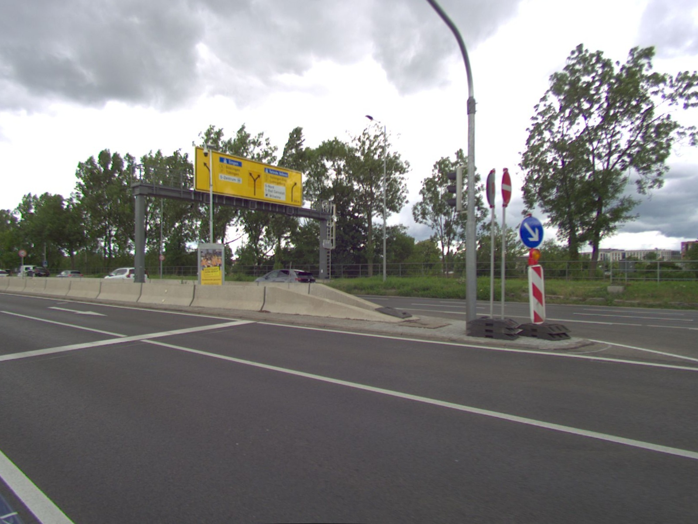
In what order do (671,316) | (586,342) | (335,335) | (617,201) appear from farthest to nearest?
(617,201), (671,316), (335,335), (586,342)

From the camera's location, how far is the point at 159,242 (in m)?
60.8

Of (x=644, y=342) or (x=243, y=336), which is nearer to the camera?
(x=644, y=342)

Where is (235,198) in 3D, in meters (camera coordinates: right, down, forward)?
(-7.09, -3.84, 26.76)

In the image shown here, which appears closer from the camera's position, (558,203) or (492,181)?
(492,181)

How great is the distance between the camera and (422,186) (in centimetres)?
3761

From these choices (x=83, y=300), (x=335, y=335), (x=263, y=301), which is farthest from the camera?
(x=83, y=300)

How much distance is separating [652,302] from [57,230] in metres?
68.4

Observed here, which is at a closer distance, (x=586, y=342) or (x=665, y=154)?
(x=586, y=342)

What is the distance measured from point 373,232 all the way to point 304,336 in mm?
33153

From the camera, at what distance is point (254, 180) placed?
28.0m

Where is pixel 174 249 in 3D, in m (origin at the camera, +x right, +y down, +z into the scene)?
(-24.05, -1.65, 58.19)

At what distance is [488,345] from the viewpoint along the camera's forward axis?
8.10m

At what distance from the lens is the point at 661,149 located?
26.8m

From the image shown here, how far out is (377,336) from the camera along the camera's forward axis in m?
9.54

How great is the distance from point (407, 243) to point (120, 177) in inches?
1955

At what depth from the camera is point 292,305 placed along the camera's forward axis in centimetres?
1217

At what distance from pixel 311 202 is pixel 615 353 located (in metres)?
34.0

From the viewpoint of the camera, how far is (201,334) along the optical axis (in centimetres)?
1059

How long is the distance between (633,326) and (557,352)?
619cm

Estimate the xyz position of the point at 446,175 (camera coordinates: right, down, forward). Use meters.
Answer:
(7.67, -6.70, 35.21)

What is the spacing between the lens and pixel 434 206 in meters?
39.0

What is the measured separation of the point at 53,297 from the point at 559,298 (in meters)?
26.2
